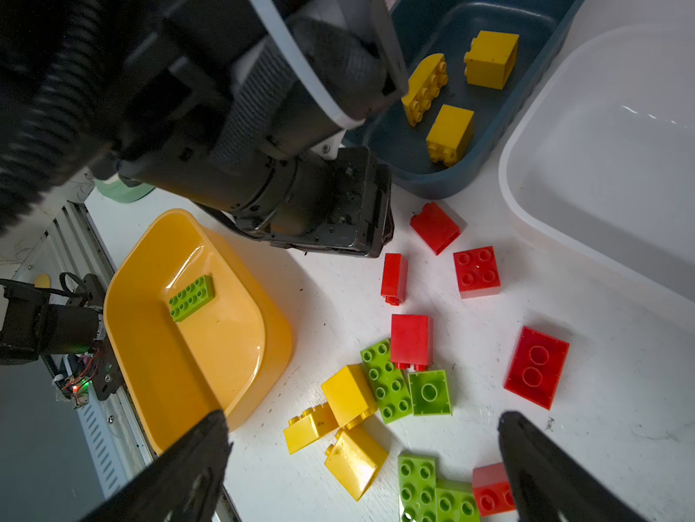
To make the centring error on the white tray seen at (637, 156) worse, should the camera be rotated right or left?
Left.
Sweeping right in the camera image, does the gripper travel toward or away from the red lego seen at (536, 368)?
Toward.
